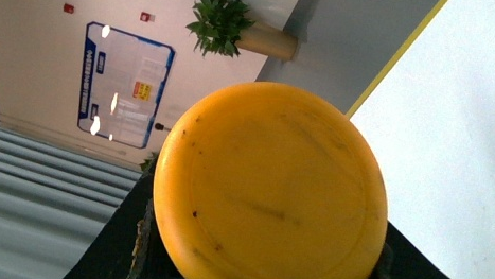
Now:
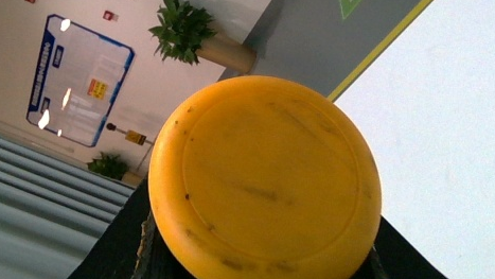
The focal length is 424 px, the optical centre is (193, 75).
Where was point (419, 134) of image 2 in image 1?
[483, 98]
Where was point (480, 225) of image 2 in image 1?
out of view
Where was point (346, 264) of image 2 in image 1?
on the gripper
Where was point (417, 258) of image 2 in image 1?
on the gripper
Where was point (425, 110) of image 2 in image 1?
[489, 71]
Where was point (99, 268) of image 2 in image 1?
on the gripper
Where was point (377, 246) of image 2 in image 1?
on the gripper
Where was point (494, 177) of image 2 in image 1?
out of view
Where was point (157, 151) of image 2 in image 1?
moved
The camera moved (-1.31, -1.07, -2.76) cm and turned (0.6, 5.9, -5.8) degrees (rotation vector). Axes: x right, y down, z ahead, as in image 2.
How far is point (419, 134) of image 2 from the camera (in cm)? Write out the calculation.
In image 1: (483, 98)
Lens distortion: small
Without the rotation = (483, 98) rotated by (-0.6, -5.9, 5.8) degrees = (420, 126)
Shift in y = 126 - 134 = -8 px, too small to triangulate
Depth by eye ~ 40.8 cm
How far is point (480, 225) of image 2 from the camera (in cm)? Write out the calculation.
In image 1: out of view, so can't triangulate
Depth by eye ~ 30.7 cm
